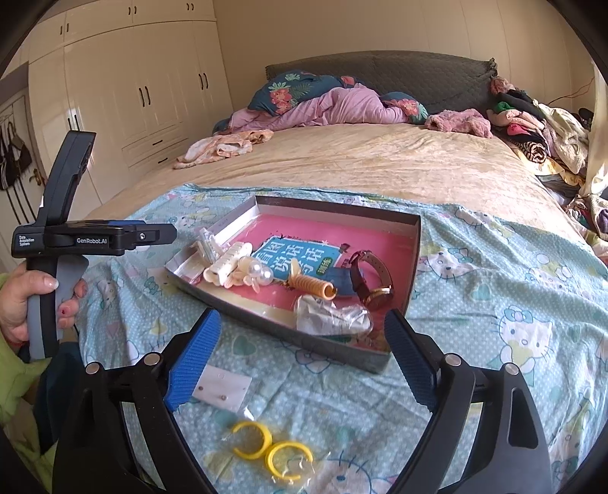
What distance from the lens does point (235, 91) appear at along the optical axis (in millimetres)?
2367

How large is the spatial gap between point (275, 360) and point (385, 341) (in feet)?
0.346

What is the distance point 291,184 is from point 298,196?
86 millimetres

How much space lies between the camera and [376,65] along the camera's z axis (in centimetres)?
141.3

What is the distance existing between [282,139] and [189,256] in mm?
966

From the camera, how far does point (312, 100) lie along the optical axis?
1273 mm

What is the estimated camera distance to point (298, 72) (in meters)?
1.307

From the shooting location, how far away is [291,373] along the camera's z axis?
0.192 m

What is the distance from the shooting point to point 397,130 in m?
1.017

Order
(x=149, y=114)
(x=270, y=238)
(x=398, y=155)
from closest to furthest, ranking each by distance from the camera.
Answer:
1. (x=270, y=238)
2. (x=398, y=155)
3. (x=149, y=114)

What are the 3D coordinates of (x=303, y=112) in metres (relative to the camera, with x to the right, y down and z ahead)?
(0.006, -0.884, 1.319)

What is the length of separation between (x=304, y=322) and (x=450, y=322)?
0.152 m

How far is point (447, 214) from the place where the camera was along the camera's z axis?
1.175 feet

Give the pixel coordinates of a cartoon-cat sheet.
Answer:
(513, 289)

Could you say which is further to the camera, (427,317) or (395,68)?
(395,68)

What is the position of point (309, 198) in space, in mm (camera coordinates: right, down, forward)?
(16, -103, 462)

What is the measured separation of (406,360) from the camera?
0.084 m

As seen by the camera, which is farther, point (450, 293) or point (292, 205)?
point (292, 205)
